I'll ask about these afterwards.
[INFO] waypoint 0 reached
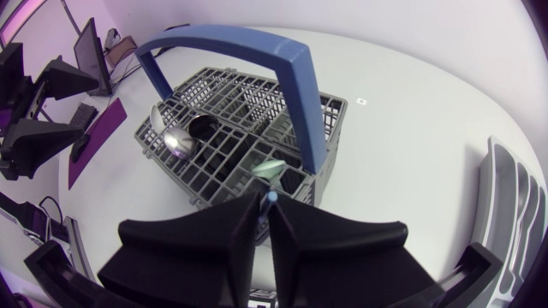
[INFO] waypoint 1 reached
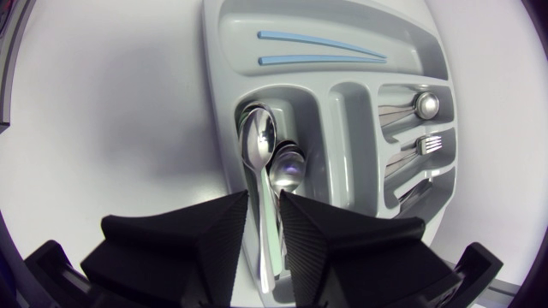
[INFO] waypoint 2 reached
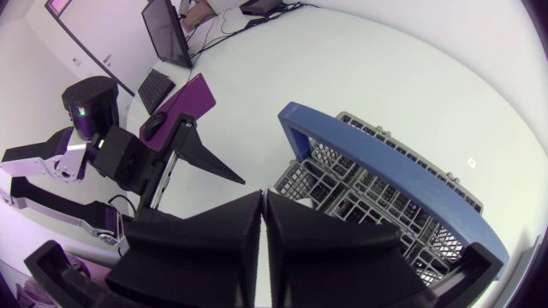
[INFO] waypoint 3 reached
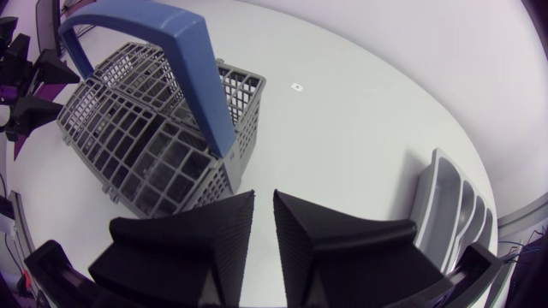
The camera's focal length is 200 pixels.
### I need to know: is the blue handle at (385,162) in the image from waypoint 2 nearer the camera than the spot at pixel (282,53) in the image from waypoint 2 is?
Yes.

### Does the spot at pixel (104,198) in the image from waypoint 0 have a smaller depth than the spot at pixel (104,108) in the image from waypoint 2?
No.

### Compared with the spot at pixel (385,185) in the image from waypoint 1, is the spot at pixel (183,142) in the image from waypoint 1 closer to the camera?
Yes.

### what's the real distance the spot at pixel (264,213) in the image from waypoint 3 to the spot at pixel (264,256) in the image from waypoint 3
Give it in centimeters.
5.3 cm.

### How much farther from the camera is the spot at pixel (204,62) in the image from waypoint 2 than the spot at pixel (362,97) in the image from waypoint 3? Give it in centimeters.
39.2 cm.

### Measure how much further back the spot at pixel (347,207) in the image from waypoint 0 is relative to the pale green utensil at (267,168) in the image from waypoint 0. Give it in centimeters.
10.2 cm.

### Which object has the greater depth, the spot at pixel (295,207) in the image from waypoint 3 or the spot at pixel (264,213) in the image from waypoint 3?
The spot at pixel (264,213) in the image from waypoint 3.

